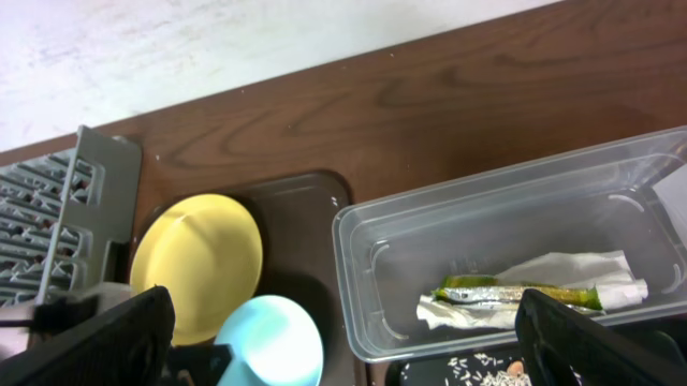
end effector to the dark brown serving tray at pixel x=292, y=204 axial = 0.331 m
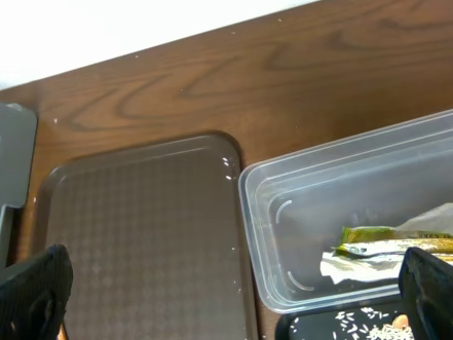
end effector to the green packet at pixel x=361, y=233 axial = 0.204 m
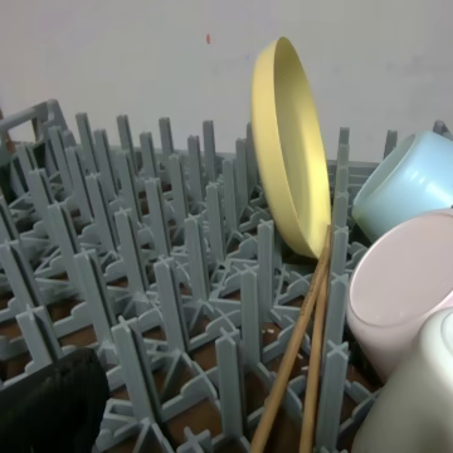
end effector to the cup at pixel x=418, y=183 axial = 0.222 m
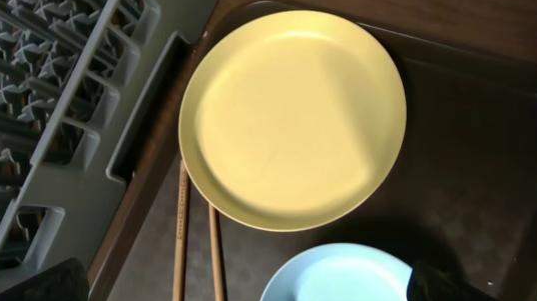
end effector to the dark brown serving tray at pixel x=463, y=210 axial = 0.127 m
